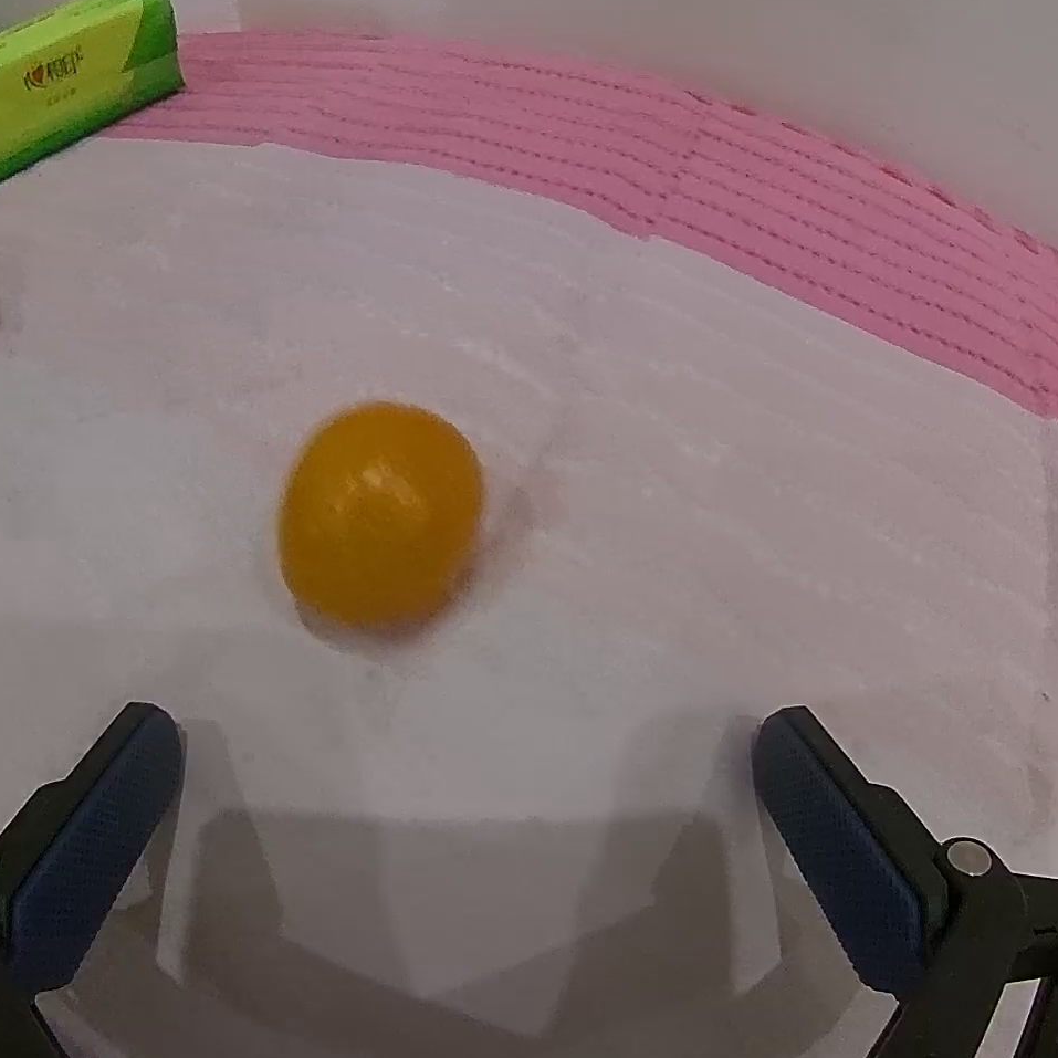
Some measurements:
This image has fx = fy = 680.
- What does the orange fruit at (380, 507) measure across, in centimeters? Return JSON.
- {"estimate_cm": 3}
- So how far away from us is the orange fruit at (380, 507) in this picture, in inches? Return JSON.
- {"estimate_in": 4}
